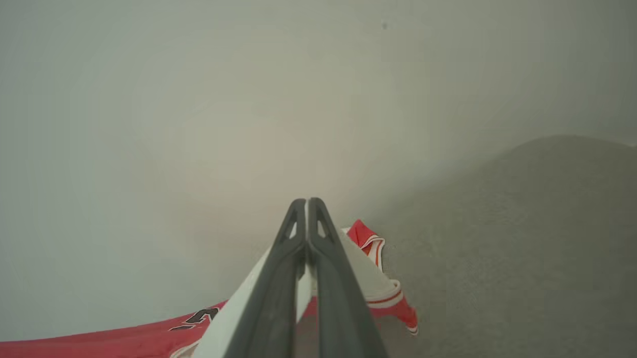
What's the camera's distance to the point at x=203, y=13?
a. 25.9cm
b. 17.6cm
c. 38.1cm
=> c
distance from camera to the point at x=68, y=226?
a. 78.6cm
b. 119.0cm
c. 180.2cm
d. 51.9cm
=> d
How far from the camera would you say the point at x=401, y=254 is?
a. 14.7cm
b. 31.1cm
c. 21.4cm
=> b
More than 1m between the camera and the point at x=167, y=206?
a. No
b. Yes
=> a
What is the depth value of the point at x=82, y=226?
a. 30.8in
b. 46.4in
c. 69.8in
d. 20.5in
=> d
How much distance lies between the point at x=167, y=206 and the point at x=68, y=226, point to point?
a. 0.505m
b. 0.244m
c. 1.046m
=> b
